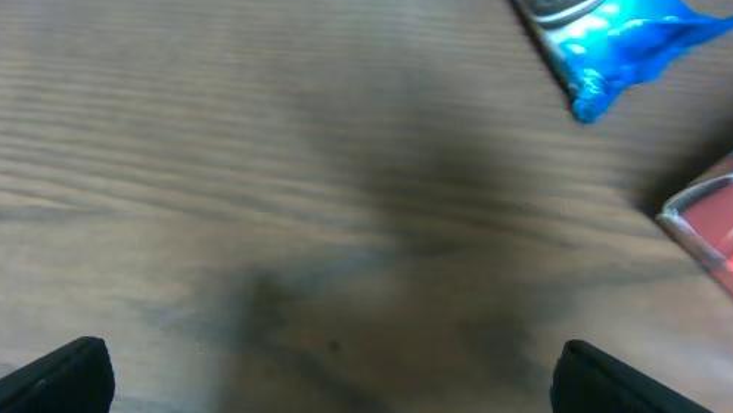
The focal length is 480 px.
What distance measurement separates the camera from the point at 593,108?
0.19 meters

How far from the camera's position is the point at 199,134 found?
7.83 inches

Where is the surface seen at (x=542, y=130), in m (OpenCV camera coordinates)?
(0.070, -0.031, 0.199)

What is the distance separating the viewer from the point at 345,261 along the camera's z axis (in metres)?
0.18

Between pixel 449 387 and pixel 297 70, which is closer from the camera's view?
pixel 449 387

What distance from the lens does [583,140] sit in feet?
0.65

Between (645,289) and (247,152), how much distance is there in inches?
6.19

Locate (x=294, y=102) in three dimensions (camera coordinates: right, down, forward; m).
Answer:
(-0.032, -0.045, 0.204)

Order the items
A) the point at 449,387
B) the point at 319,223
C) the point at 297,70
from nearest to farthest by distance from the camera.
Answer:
the point at 449,387
the point at 319,223
the point at 297,70

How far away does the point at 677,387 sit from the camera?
165mm

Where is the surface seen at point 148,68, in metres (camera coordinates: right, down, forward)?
(-0.101, -0.064, 0.212)

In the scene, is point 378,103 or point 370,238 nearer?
point 370,238

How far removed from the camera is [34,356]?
0.548ft

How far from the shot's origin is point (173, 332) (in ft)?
0.56

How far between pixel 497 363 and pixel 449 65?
123mm

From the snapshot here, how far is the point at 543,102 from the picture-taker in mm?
203

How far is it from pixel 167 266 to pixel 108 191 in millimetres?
44

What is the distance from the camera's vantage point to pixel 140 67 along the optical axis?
0.695ft

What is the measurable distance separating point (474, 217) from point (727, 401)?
0.320 feet

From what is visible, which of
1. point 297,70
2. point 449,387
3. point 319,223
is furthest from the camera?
point 297,70

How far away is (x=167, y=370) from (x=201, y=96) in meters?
0.11

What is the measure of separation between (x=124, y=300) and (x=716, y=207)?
0.20 meters

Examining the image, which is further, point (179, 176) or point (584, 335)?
point (179, 176)
